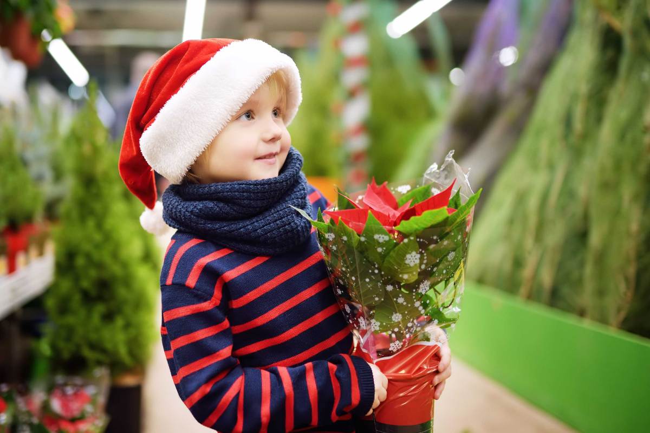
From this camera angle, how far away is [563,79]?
8.55ft

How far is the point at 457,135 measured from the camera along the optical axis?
3816 millimetres

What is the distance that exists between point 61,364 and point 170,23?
9.39 metres

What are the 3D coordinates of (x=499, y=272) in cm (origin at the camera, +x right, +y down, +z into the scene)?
(91, 30, 281)

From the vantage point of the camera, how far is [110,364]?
8.03 feet

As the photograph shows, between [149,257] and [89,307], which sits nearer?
[89,307]

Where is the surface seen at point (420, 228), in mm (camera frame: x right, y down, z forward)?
(149, 19, 834)

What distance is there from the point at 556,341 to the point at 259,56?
1.84m

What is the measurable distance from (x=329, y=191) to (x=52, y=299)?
258cm

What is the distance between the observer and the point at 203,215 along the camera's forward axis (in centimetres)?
95

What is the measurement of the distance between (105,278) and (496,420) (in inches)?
72.3

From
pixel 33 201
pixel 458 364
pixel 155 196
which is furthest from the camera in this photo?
pixel 458 364

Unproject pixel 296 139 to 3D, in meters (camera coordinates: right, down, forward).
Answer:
(-0.25, -0.69, 4.81)

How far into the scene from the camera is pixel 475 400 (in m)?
2.50

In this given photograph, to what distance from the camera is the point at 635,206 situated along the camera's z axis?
6.08ft

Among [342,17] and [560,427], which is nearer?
[560,427]

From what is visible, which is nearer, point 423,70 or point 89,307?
point 89,307

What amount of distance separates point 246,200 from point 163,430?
5.84 ft

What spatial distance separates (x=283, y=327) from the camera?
0.97 m

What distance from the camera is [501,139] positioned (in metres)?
3.45

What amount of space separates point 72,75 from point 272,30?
5.02 meters

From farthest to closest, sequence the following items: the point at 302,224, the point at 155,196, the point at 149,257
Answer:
the point at 149,257
the point at 155,196
the point at 302,224

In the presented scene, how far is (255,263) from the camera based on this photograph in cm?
97
